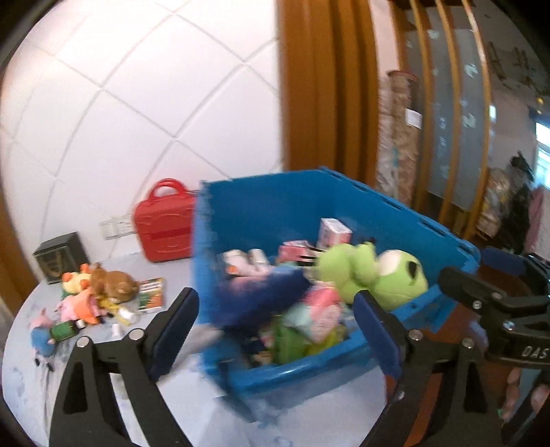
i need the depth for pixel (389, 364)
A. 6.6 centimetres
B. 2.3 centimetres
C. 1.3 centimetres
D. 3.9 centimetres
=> A.
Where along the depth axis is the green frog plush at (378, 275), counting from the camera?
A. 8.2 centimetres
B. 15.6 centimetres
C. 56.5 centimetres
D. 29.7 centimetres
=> D.
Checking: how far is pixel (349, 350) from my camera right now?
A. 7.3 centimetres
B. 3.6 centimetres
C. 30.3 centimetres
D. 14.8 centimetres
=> D.
